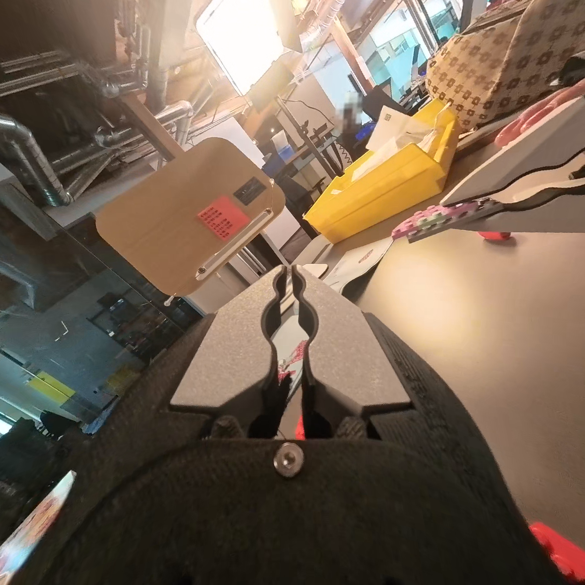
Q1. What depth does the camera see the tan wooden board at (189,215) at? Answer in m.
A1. Approx. 0.50 meters

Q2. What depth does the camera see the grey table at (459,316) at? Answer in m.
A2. Approx. 0.21 meters

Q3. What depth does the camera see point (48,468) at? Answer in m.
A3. Approx. 2.63 meters

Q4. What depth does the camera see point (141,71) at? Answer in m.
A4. Approx. 2.39 meters

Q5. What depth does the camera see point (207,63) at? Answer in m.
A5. Approx. 3.65 meters

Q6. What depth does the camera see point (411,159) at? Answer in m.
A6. Approx. 0.39 meters

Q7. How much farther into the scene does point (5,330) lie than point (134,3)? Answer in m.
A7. Approx. 1.98 meters

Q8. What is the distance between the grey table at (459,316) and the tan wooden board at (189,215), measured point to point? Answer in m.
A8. Approx. 0.49 meters

